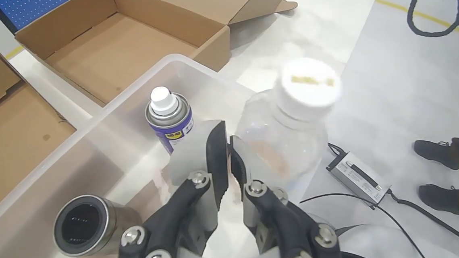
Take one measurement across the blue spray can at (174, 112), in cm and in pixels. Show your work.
True size ≈ 4.0 cm
Endpoints: (152, 128), (188, 103)
Size in the image = √((188 - 152)² + (128 - 103)²) = 44 px
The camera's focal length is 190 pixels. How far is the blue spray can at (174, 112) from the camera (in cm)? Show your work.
Distance from the camera = focal length × true size / size in the image = 190 × 4.0 / 44 = 17.3 cm
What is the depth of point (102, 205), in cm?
16.6
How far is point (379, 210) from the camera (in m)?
0.872
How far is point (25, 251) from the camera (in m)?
0.177
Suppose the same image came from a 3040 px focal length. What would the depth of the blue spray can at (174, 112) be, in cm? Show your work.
Distance from the camera = focal length × true size / size in the image = 3040 × 4.0 / 44 = 276.4 cm
